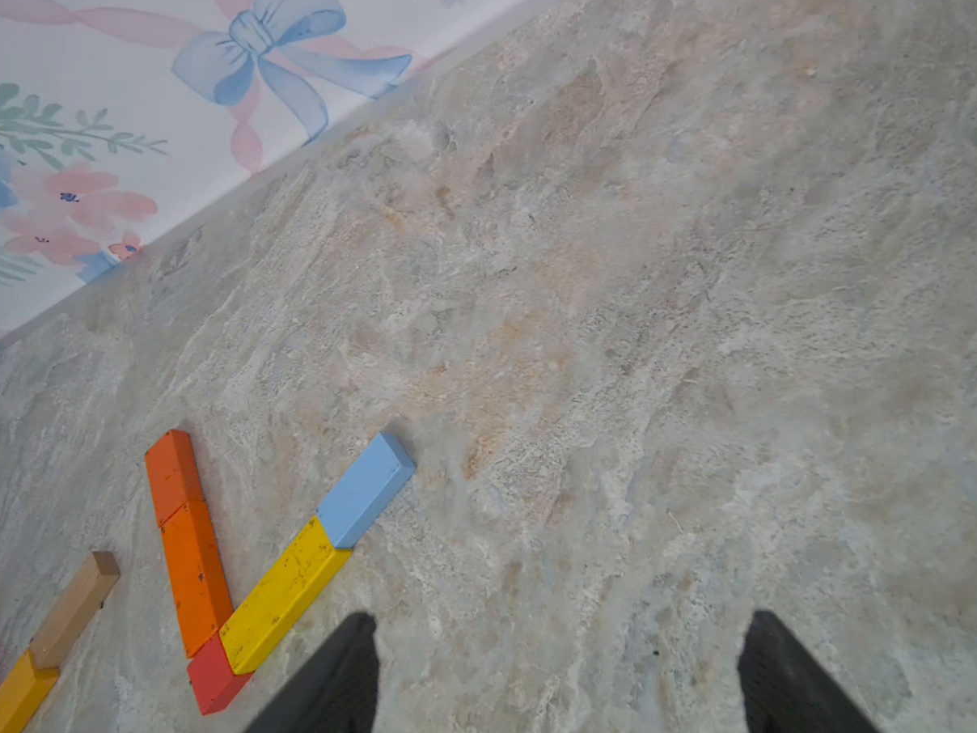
range to the darker orange block seen at [203, 600] (cm): 34.2
fingertips to the yellow bar seen at [310, 560] along approach axis (cm): 16.7
L/R of the blue block seen at [381, 472] w.r.t. gripper: left
the blue block seen at [381, 472] approach depth from the jaw tips (cm): 19.0
